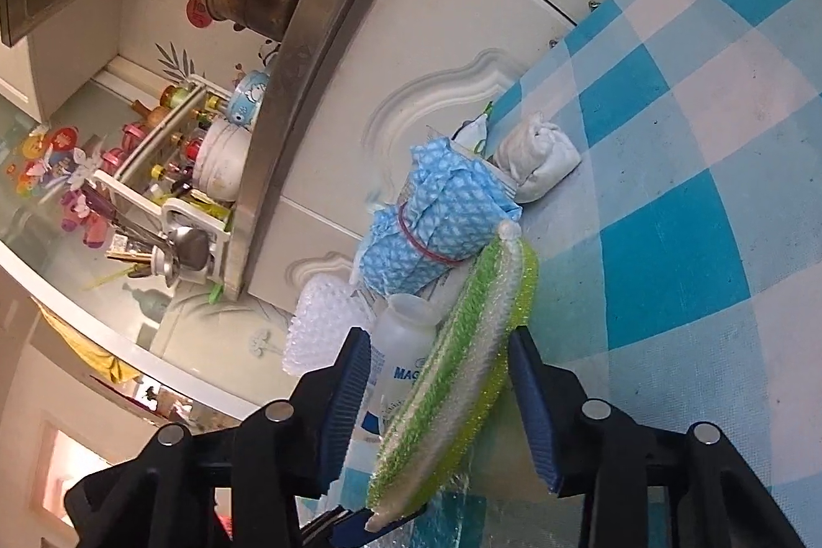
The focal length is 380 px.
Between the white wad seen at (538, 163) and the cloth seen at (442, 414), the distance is twelve centimetres.
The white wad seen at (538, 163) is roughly four centimetres across.
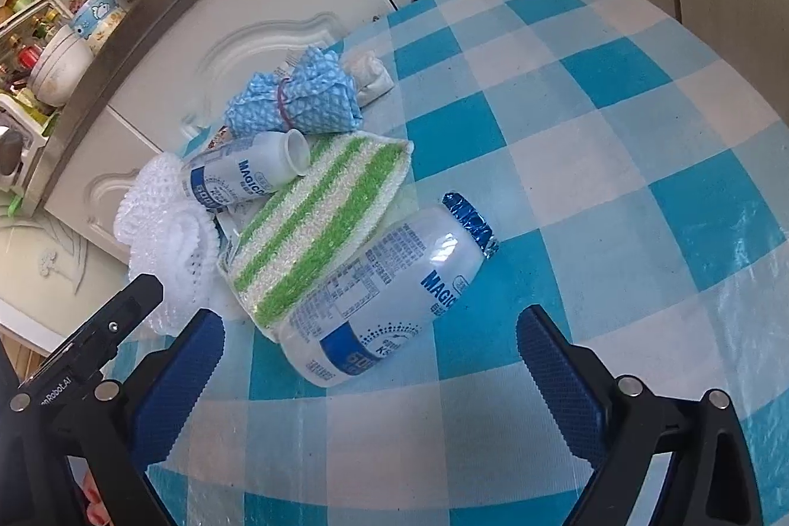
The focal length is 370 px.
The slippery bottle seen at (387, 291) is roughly four centimetres across.
